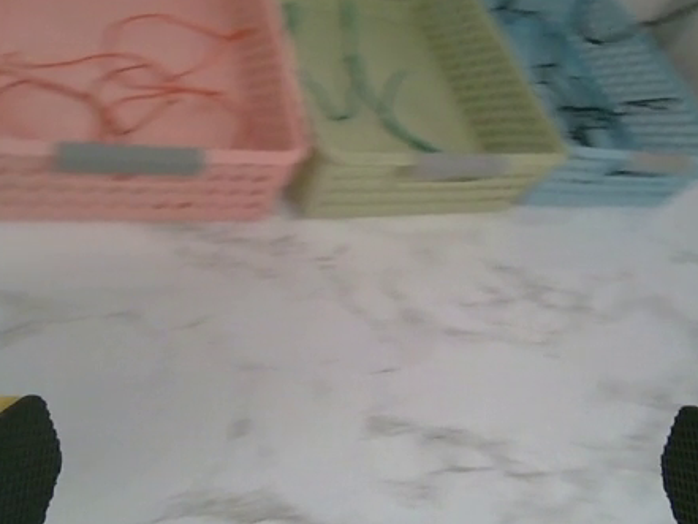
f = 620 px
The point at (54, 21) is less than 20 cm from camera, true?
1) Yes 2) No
2) No
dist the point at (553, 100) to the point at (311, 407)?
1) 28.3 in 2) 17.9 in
2) 17.9 in
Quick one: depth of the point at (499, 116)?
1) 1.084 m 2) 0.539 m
2) 0.539 m
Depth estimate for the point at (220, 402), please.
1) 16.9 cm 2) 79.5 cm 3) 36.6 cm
3) 36.6 cm
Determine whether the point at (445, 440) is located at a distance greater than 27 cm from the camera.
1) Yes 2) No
1) Yes
